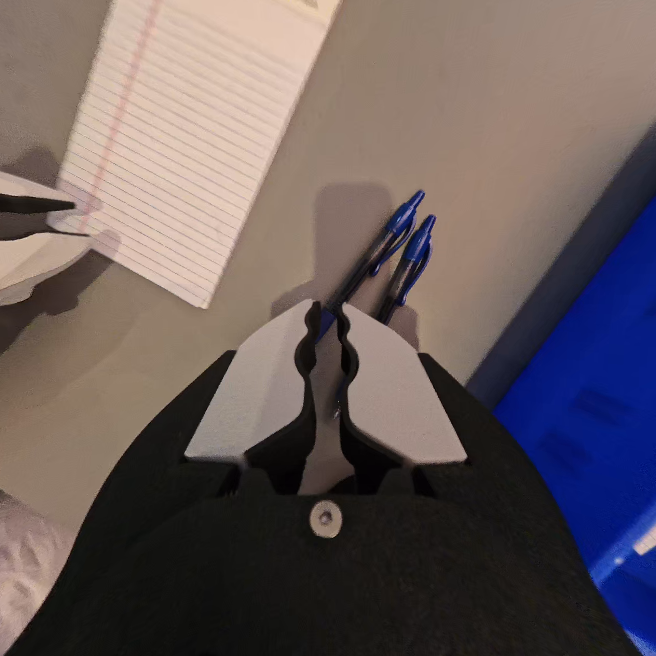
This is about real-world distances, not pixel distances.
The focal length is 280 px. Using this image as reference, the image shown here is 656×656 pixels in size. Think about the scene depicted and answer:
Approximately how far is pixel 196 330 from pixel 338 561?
0.181 meters

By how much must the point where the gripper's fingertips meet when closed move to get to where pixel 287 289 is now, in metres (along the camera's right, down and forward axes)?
(-0.026, -0.015, 0.040)

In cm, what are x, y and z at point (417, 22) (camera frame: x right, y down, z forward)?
(5.0, -17.0, 15.3)

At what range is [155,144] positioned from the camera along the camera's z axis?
0.177 m

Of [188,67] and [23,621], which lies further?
[23,621]

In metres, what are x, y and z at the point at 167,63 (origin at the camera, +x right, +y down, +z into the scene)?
(-0.099, -0.163, 0.169)

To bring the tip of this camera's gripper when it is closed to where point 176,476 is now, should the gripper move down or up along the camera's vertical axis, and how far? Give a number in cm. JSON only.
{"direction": "down", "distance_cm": 4.2}

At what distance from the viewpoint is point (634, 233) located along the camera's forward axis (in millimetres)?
148

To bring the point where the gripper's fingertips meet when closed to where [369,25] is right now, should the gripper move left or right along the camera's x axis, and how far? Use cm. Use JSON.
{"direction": "right", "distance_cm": 2.4}

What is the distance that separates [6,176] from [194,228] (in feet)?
0.290

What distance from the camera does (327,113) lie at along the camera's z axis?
0.165 meters

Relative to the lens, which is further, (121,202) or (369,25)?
(121,202)

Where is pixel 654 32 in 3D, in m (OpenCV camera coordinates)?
(0.168, -0.153, 0.142)

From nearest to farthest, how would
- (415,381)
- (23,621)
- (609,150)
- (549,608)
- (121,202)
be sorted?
(549,608) < (415,381) < (609,150) < (121,202) < (23,621)

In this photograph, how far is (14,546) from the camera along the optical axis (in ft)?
0.914

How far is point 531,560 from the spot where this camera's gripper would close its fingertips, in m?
0.113

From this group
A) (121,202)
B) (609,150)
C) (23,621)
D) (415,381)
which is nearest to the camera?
(415,381)

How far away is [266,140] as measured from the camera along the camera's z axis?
169 millimetres

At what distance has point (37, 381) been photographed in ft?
0.705

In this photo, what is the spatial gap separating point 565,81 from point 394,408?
205 millimetres

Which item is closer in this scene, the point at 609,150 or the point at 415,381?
the point at 415,381

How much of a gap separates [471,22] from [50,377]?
1.191 ft

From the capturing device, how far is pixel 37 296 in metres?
0.204

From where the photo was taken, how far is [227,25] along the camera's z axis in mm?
163

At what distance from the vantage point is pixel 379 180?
0.167 meters

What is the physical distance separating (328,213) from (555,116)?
13.5 centimetres

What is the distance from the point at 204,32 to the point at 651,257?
0.269m
